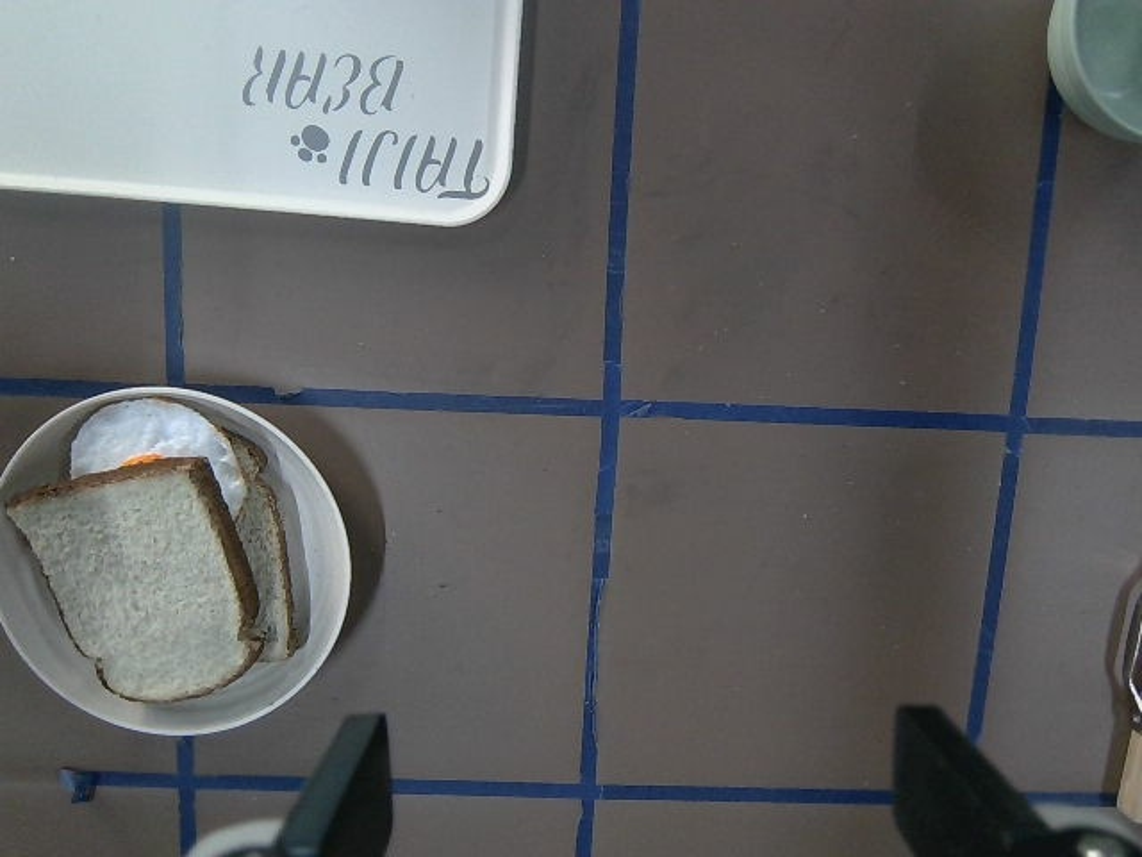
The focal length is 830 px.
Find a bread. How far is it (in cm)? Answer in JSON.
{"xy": [136, 545], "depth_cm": 43.4}
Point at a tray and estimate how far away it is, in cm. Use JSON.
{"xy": [343, 108], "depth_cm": 44.1}
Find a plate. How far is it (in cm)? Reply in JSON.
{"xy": [311, 518], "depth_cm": 47.7}
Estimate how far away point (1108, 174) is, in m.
0.460
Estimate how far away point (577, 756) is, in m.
0.508
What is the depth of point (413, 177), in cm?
44.7
